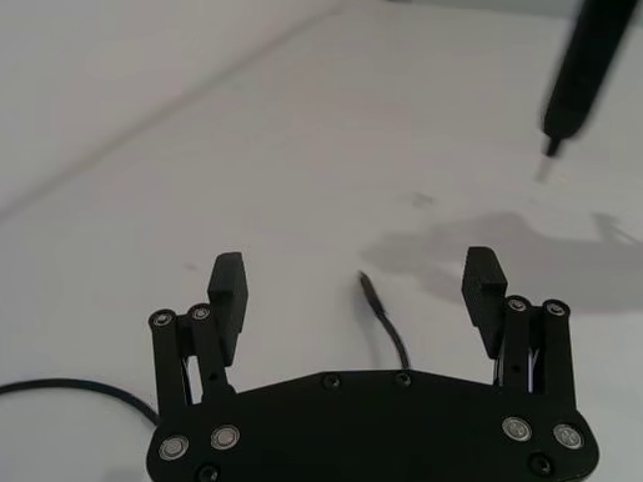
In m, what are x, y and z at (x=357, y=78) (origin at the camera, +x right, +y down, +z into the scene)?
(0.051, -0.228, 0.680)

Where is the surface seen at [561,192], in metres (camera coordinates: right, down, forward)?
(0.225, -0.045, 0.449)

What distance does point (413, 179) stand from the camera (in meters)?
0.487

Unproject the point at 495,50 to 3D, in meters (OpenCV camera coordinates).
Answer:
(0.261, -0.287, 0.719)

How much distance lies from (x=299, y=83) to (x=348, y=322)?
1.408 ft

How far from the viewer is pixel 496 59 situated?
2.273ft

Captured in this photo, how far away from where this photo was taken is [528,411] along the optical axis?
0.364 ft

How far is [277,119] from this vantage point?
1.989ft

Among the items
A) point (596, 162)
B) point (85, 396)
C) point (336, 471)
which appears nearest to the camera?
point (336, 471)

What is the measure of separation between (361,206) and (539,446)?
367 millimetres

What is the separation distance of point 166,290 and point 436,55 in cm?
52.7

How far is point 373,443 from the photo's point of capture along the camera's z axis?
107 millimetres

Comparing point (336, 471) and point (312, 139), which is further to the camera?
point (312, 139)

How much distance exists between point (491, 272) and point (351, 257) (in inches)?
9.94

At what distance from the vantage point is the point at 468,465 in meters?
0.102

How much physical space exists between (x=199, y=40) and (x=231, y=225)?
0.321 m

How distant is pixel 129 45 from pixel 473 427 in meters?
0.585

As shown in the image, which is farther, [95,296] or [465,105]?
[465,105]

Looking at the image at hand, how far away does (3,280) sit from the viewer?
1.412 ft

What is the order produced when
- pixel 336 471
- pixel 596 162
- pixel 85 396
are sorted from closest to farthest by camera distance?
1. pixel 336 471
2. pixel 85 396
3. pixel 596 162

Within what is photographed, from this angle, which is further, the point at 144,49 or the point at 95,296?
the point at 144,49

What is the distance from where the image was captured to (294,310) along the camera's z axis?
38.5 cm

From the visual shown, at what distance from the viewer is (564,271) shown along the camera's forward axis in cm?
37.7
